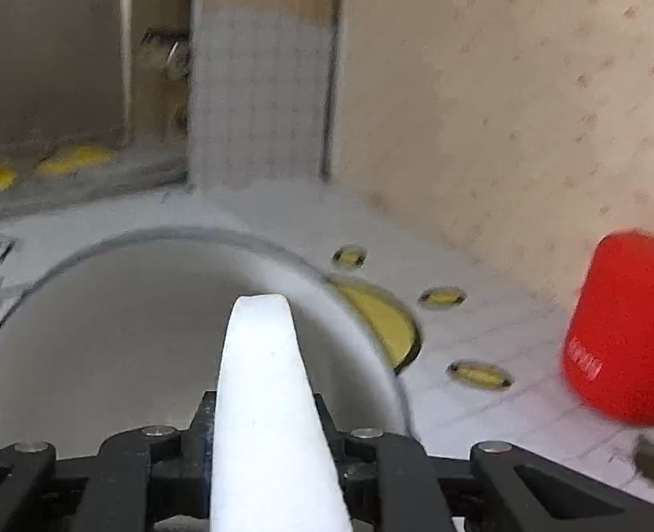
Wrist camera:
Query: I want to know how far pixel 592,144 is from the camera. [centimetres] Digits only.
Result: 32.2
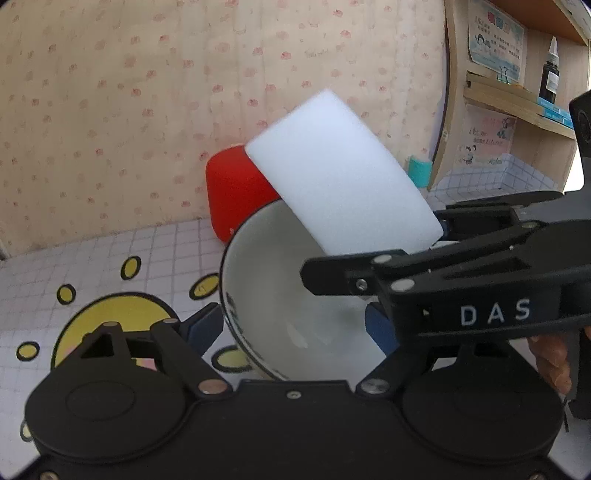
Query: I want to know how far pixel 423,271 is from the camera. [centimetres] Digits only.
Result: 8.2
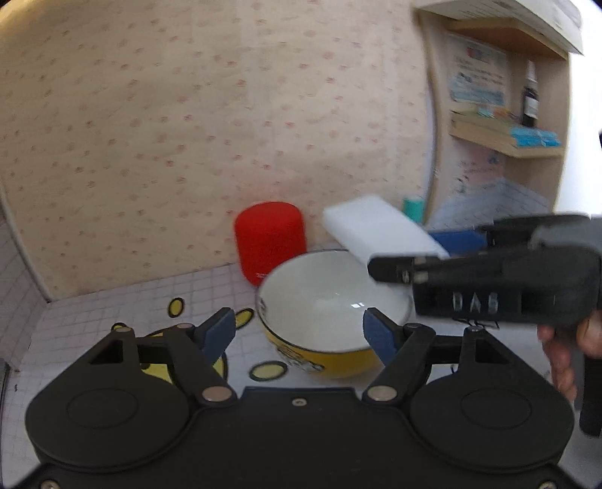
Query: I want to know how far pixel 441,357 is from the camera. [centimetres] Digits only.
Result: 7.5
